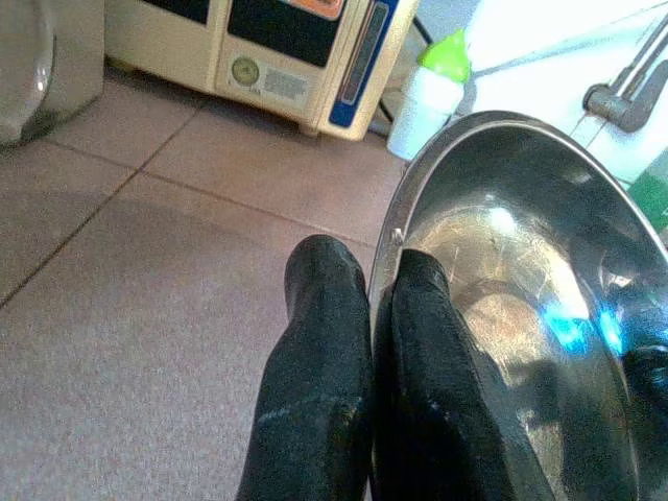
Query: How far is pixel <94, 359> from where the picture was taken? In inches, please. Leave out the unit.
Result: 6.0
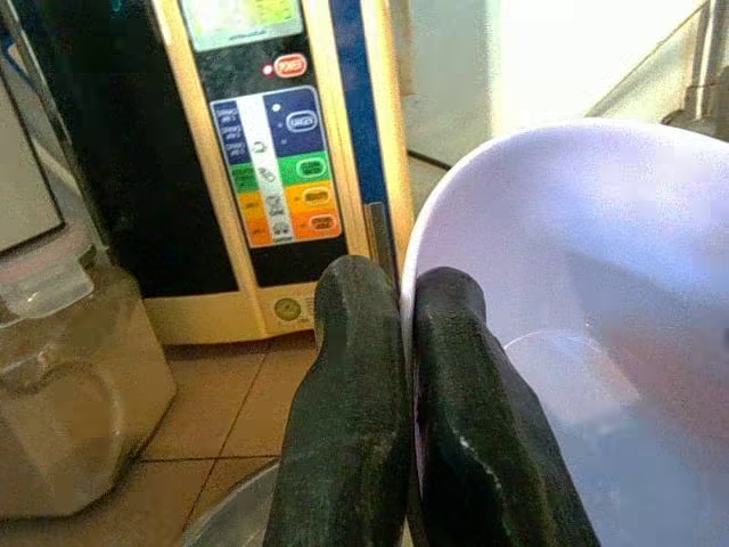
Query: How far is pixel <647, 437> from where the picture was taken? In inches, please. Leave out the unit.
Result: 5.8
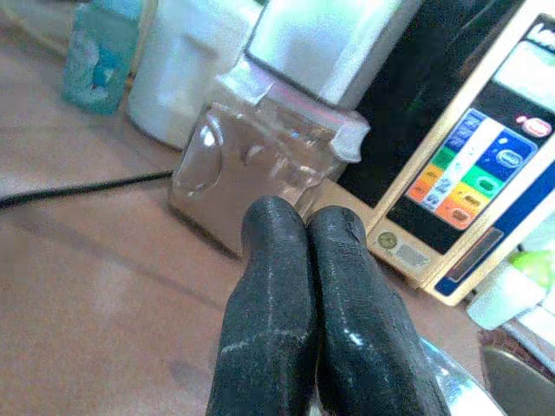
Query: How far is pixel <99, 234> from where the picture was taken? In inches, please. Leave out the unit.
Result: 9.6
